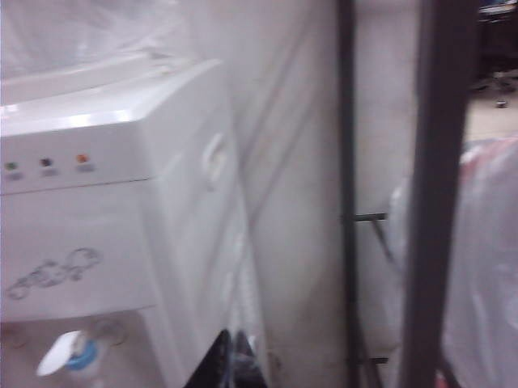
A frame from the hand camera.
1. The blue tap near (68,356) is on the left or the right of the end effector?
left
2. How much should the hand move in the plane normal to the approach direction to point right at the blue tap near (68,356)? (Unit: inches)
5.1 in to the left / 6.0 in down
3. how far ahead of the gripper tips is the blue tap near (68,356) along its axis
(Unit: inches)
3.8 in
